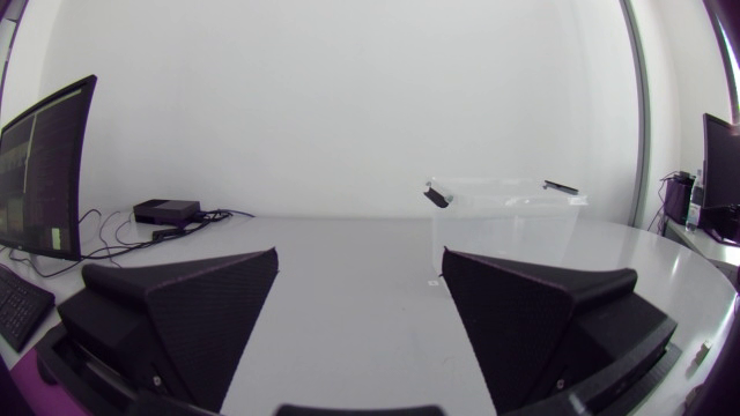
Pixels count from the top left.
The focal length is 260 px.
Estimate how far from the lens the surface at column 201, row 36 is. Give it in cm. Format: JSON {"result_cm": 68.6}
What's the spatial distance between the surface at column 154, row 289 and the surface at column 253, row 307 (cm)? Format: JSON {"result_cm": 4.3}
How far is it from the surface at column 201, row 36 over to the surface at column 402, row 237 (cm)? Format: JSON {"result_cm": 94.0}
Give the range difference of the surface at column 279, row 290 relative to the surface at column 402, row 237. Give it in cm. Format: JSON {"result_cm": -25.6}
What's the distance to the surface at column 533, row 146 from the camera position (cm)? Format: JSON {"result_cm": 77.2}
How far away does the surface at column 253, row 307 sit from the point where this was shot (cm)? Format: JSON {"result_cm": 7.9}
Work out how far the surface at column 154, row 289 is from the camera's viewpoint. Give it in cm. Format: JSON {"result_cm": 4.1}
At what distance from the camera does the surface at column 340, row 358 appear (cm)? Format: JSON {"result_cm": 26.4}
